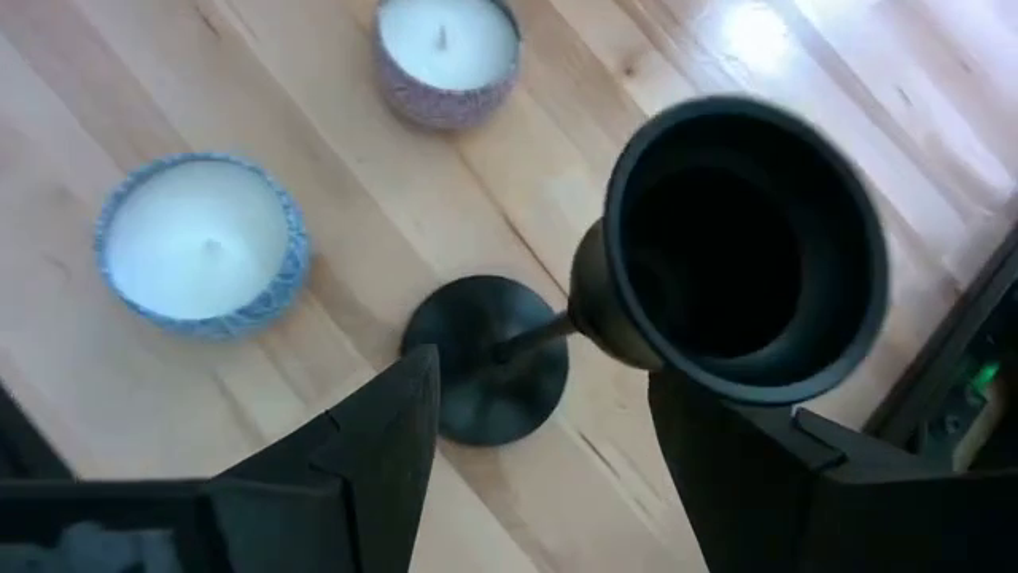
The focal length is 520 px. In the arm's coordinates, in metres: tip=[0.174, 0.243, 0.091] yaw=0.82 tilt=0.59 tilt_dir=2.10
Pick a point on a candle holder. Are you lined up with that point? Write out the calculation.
Candle holder: pixel (228, 325)
Going straight down, the gripper lands at: (486, 381)
Error right in the image ≈ -0.089 m
Error up in the image ≈ 0.017 m
Image right, in the arm's axes = (cos(yaw), sin(yaw)) = (cos(0.82), sin(0.82)) = (0.682, 0.731)
Image up, in the arm's axes = (-sin(yaw), cos(yaw)) = (-0.731, 0.682)
Move = error right × image right + error up × image up = -0.089 × (0.682, 0.731) + 0.017 × (-0.731, 0.682) = (-0.073, -0.053) m
New position = tip + move = (0.174, 0.243) + (-0.073, -0.053) = (0.101, 0.190) m
Length of the move = √((-0.073)² + (-0.053)²) = 0.090 m
Lined up (within 0.02 m)? 0.090 ≥ 0.02, so no
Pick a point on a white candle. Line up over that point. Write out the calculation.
White candle: pixel (450, 40)
Going straight down, the gripper lands at: (486, 381)
Error right in the image ≈ -0.019 m
Error up in the image ≈ 0.134 m
Image right, in the arm's axes = (cos(yaw), sin(yaw)) = (cos(0.82), sin(0.82)) = (0.682, 0.731)
Image up, in the arm's axes = (-sin(yaw), cos(yaw)) = (-0.731, 0.682)
Move = error right × image right + error up × image up = -0.019 × (0.682, 0.731) + 0.134 × (-0.731, 0.682) = (-0.111, 0.077) m
New position = tip + move = (0.174, 0.243) + (-0.111, 0.077) = (0.063, 0.320) m
Length of the move = √((-0.111)² + 0.077²) = 0.135 m
Lined up before the move (within 0.02 m)? 0.135 ≥ 0.02, so no
